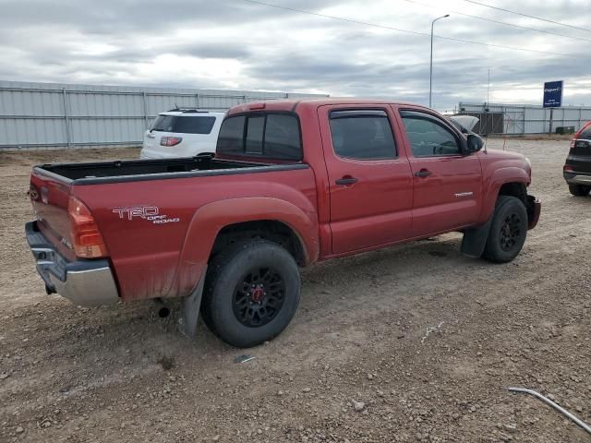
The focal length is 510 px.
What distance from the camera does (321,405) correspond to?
3.15m

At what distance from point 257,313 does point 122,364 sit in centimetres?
103

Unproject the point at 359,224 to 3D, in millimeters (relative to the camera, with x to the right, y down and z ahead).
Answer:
(557, 28, 4426)

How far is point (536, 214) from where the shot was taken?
6281mm

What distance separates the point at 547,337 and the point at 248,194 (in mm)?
2605

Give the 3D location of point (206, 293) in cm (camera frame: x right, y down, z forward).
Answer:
(-64, 52, 364)

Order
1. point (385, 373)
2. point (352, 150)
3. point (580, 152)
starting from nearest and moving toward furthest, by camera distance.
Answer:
point (385, 373) → point (352, 150) → point (580, 152)

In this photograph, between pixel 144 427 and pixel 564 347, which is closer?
pixel 144 427

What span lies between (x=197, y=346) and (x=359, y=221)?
1.71 meters

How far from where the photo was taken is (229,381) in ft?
11.2

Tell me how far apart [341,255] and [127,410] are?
2127mm

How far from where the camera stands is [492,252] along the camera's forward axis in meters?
5.76

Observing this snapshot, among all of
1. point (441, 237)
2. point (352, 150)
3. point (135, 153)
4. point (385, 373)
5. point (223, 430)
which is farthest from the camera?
point (135, 153)

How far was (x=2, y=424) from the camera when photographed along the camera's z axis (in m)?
2.98

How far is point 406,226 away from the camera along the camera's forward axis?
4.84 m

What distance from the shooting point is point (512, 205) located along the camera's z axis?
5812 mm

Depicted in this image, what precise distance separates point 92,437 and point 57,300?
88.5 inches

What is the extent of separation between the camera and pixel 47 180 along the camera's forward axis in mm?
3572

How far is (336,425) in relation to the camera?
2.95 m

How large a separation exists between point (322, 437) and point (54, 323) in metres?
2.62

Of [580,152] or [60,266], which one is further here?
[580,152]

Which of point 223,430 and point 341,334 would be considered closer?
point 223,430

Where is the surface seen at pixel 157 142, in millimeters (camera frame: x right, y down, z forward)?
(-3064, -1752, 11312)
